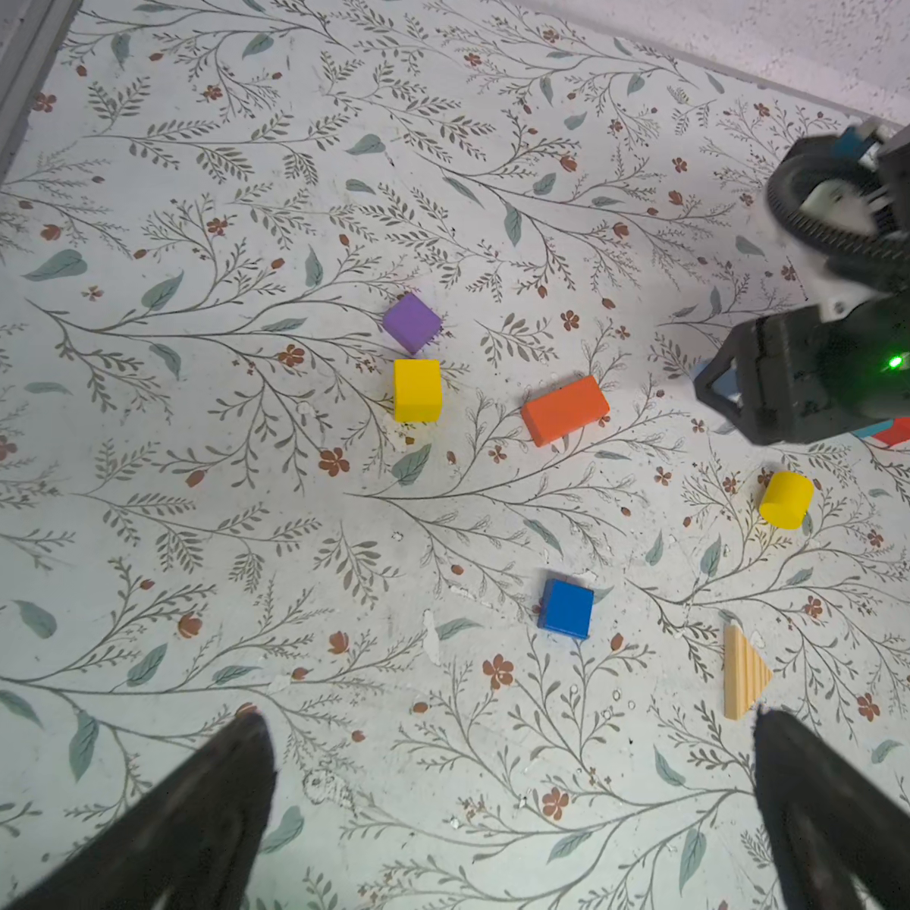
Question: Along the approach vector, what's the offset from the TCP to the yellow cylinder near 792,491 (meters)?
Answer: approx. 0.263 m

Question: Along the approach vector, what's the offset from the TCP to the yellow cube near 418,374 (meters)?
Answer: approx. 0.258 m

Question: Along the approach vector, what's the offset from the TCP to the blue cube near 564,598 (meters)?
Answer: approx. 0.192 m

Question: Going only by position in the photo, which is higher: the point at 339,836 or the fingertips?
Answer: the fingertips

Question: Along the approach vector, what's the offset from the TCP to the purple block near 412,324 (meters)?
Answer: approx. 0.298 m

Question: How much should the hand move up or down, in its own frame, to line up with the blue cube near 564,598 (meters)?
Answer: down by 0.139 m

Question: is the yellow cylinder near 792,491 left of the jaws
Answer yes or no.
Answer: no

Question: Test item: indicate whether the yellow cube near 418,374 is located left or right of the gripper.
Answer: left

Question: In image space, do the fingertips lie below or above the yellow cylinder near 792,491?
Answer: below

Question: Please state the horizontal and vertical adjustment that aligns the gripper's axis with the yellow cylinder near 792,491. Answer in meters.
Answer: right by 0.207 m, down by 0.108 m

